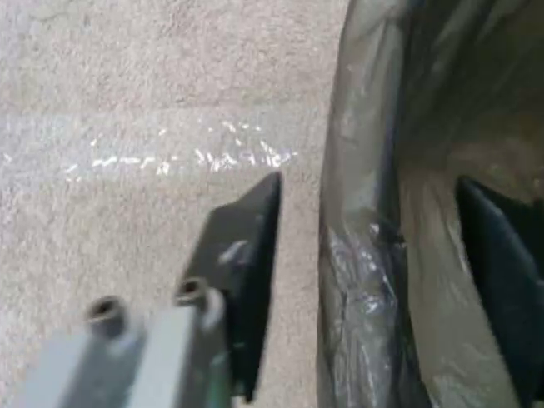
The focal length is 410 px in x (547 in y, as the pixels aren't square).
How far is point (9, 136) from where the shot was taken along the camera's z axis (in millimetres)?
313

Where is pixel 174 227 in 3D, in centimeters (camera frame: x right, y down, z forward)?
(-6.8, 1.3, 29.9)

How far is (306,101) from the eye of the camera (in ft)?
1.035

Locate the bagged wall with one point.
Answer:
(366, 251)

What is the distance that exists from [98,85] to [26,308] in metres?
0.128

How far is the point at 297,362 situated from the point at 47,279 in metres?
0.174

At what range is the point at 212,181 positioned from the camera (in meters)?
0.307

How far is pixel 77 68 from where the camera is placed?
32.3cm

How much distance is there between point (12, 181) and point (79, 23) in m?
0.101

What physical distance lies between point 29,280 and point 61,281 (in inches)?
0.79

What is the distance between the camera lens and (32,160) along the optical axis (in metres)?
0.309

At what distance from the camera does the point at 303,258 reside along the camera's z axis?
29.5cm

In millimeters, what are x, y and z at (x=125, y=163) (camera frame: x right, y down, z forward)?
(-105, -22, 309)

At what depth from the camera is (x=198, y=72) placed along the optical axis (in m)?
0.320

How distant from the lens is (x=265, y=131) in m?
0.311
